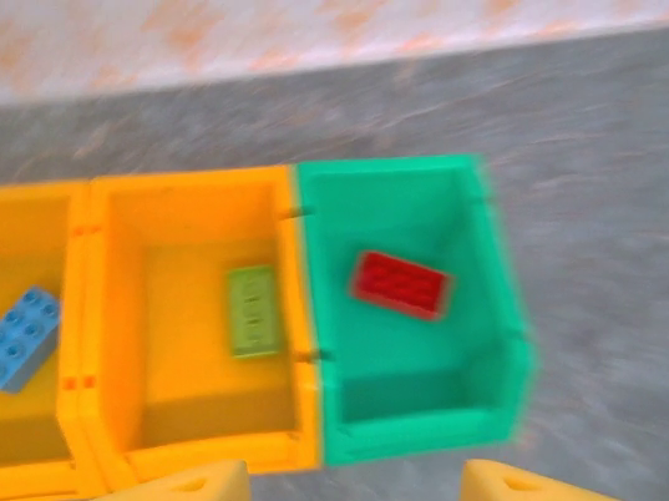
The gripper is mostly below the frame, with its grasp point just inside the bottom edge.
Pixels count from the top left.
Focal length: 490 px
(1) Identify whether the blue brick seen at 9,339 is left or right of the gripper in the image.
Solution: left
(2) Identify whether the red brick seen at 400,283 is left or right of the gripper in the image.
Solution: right
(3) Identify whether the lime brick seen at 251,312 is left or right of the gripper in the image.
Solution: left
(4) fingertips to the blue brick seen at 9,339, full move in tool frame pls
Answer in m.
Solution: left: 0.221, then down: 0.086, then forward: 0.196
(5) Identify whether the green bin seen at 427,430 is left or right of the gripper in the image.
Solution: right
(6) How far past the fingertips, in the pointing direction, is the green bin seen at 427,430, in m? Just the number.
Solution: 0.162
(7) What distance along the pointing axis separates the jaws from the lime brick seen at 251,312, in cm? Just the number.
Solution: 23.4
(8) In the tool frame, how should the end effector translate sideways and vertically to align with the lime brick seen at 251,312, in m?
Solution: left: 0.072, then down: 0.084
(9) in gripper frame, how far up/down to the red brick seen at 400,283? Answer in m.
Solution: down: 0.068
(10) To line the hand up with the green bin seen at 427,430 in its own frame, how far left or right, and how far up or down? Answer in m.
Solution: right: 0.044, then down: 0.126
